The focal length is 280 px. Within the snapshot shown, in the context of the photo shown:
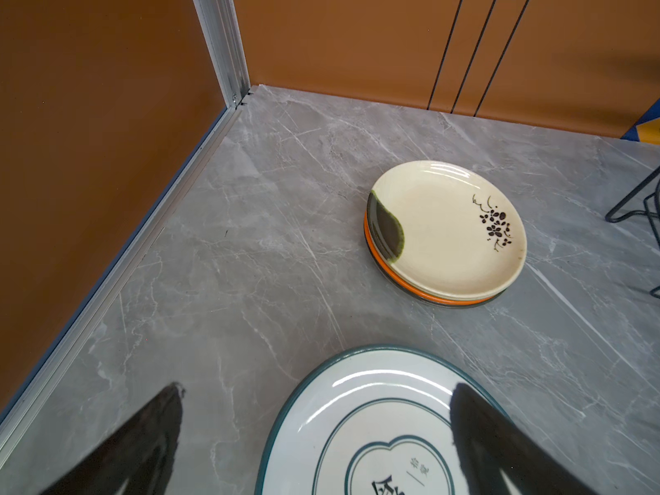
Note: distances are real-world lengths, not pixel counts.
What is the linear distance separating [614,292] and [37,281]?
0.554 m

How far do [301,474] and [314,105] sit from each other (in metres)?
0.438

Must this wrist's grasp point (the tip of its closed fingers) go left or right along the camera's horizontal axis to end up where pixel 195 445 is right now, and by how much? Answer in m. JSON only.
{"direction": "left", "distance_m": 0.102}

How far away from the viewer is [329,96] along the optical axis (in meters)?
0.455

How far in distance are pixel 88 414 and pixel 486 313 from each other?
1.206ft

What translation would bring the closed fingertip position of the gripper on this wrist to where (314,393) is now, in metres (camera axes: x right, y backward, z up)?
(-0.007, -0.106, -0.049)

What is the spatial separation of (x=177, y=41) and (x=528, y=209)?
488 mm

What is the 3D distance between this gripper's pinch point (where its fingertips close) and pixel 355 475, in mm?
132

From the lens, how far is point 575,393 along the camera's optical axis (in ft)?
0.795

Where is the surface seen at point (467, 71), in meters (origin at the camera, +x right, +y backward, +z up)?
(0.198, -0.408, 0.239)

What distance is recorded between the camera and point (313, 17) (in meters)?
0.399

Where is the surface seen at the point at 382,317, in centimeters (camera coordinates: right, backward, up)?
(5.0, -27.4, -6.3)

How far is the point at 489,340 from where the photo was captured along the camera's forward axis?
0.866ft

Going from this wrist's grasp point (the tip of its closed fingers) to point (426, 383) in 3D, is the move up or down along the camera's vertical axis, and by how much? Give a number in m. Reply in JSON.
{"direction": "down", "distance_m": 0.044}

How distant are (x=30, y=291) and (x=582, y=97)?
2.255 feet

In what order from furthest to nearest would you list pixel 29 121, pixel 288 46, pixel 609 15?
pixel 288 46 → pixel 609 15 → pixel 29 121

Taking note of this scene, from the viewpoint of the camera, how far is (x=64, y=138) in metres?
0.245

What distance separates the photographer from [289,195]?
0.349 meters

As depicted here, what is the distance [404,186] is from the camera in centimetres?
31.4

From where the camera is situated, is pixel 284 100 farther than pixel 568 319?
Yes

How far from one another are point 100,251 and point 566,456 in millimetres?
464

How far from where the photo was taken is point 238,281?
11.40 inches

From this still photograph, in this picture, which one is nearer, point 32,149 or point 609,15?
point 32,149

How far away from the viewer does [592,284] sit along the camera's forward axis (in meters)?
0.293

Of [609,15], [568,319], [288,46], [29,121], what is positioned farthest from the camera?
[288,46]

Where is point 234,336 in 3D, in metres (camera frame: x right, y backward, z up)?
(-0.091, -0.261, -0.079)
